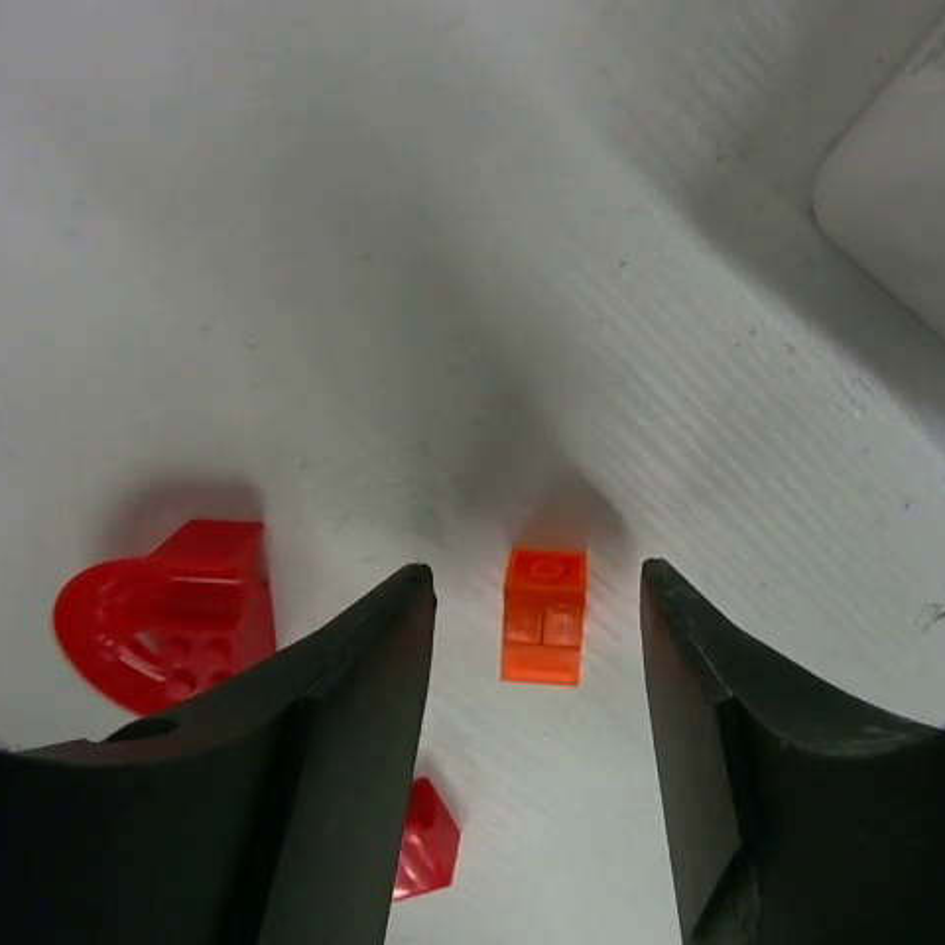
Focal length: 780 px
Aligning the TCP with the small red lego at (158, 629) requires a shift to the left.
The camera is separated from the small red lego at (158, 629) by 15 centimeters.
